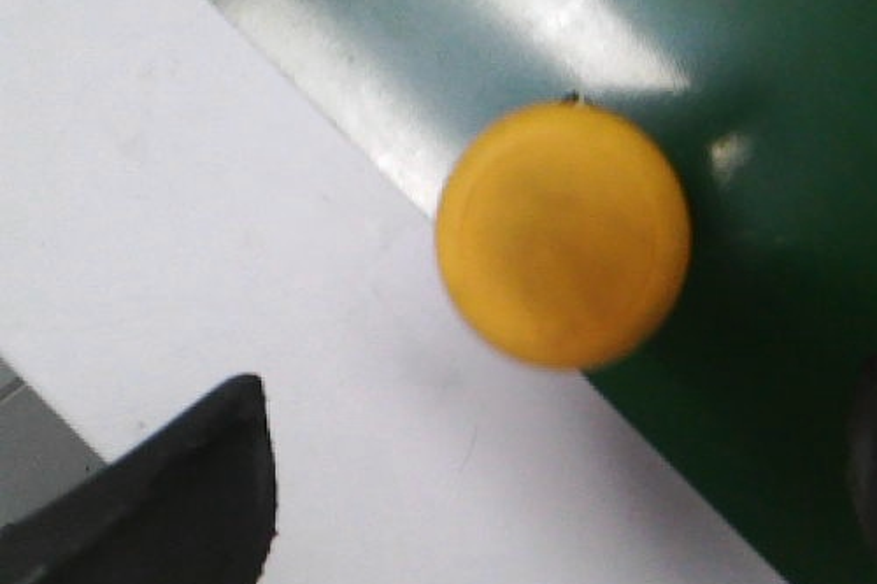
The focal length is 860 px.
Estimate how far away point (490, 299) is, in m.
0.137
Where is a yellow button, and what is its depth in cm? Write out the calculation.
Position in the image: (563, 218)
Edge pixels: (473, 144), (656, 327)
Span in pixels = √((656 − 473)² + (327 − 144)²) = 259 px
Physical span ≈ 4.2 cm
Distance = focal length × physical span ÷ span in pixels = 860 × 4.2 ÷ 259 = 13.9 cm
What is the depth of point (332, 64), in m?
0.203
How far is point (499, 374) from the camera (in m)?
0.276
